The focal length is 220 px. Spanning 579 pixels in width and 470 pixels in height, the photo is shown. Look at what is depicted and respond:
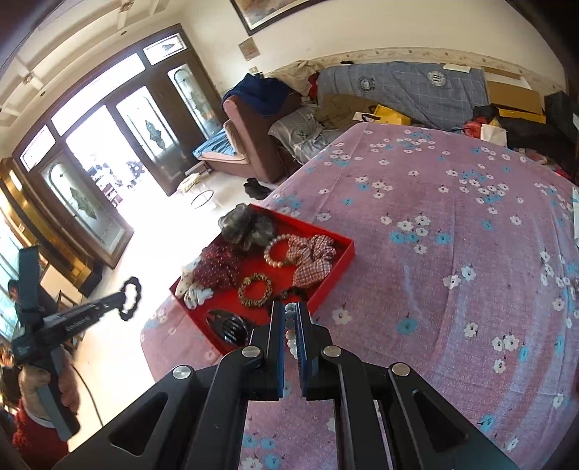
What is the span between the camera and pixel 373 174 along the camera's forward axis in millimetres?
435

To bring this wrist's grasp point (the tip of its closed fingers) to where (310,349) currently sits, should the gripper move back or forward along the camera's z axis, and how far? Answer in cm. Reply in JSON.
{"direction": "back", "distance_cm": 4.9}

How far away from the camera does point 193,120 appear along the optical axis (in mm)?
2888

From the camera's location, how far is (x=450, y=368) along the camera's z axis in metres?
0.174

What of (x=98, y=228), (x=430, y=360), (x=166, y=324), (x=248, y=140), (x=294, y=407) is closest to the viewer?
(x=430, y=360)

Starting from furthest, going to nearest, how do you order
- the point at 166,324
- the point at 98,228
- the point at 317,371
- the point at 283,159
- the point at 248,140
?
the point at 98,228
the point at 283,159
the point at 248,140
the point at 166,324
the point at 317,371

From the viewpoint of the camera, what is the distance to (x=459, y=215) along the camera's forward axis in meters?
0.290

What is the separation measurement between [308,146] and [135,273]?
2170 mm

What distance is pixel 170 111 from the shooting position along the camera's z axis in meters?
2.579

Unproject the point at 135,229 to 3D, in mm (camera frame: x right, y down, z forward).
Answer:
(-2327, -313, 2859)

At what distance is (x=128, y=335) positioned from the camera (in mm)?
1503

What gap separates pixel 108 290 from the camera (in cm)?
210.6

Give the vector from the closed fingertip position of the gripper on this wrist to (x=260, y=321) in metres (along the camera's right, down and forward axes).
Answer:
(-0.037, 0.066, 0.175)

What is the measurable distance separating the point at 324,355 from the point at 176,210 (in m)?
2.993

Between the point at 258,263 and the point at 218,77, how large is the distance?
369.8cm

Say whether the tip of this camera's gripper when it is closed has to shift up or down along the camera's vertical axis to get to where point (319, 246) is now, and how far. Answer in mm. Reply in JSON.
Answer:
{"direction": "up", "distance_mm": 41}

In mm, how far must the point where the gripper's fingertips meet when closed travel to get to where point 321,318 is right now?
169

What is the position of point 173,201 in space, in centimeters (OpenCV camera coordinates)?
(-163.2, -69.2, 288.1)

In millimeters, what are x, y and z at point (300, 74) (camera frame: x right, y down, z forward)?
(133, -1550, 1517)

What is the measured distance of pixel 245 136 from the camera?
5.479 feet

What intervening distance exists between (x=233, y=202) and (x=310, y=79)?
1.431 m

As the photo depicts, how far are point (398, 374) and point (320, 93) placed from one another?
2.094 m

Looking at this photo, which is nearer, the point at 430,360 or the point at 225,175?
the point at 430,360

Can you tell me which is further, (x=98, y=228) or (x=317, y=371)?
(x=98, y=228)

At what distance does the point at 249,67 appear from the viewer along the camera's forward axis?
85.22 inches

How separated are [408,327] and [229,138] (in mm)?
1989

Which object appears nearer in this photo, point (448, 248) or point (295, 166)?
point (448, 248)
